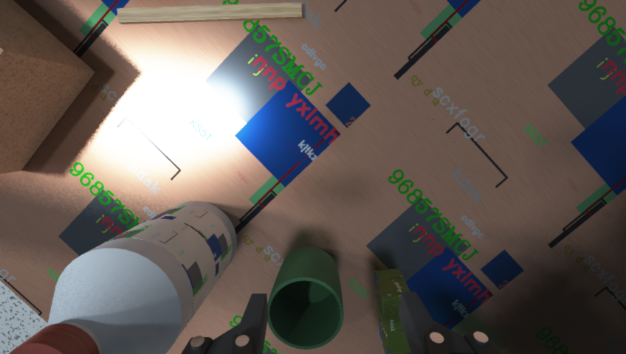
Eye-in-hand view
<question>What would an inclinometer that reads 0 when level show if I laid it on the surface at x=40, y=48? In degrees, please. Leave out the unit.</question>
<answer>90</answer>
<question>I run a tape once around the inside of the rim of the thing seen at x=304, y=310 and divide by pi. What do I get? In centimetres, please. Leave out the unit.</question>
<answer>4.8</answer>
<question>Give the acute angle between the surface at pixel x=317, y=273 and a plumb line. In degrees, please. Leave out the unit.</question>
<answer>0</answer>
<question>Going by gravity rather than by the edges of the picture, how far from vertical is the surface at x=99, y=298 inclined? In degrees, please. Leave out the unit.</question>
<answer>34</answer>
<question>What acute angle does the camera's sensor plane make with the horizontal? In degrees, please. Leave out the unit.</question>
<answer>9</answer>
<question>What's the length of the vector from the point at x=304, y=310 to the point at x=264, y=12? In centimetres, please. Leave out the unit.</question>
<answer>23.7</answer>
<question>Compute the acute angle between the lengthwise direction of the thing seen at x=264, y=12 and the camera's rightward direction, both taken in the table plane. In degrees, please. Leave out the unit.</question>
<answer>1</answer>
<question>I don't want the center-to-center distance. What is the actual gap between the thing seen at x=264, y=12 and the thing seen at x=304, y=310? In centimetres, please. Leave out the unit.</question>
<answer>18.2</answer>
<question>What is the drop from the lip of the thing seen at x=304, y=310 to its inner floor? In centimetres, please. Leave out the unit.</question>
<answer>5.5</answer>
